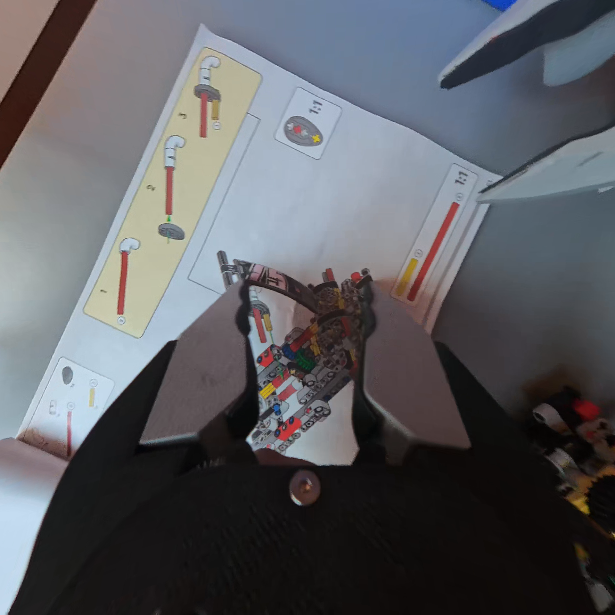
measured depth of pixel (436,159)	6.1in
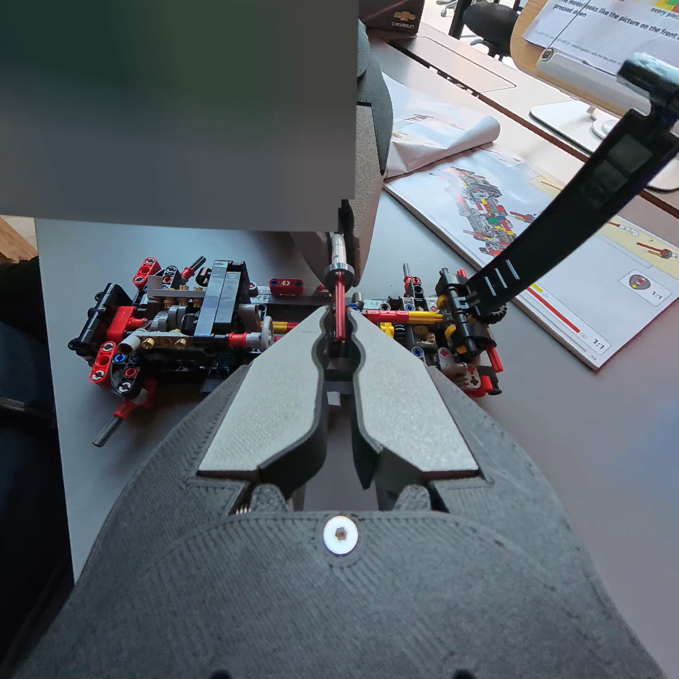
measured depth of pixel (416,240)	10.2in
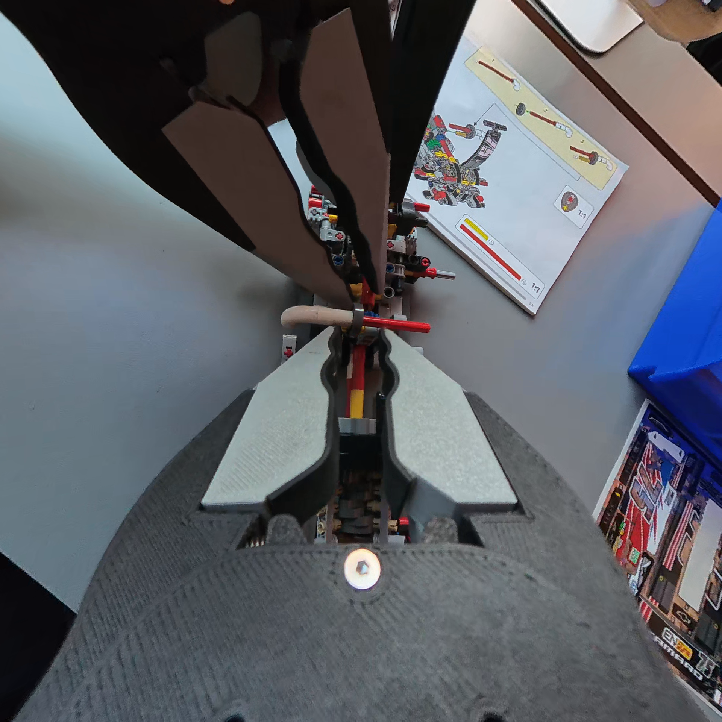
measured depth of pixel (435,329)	8.6in
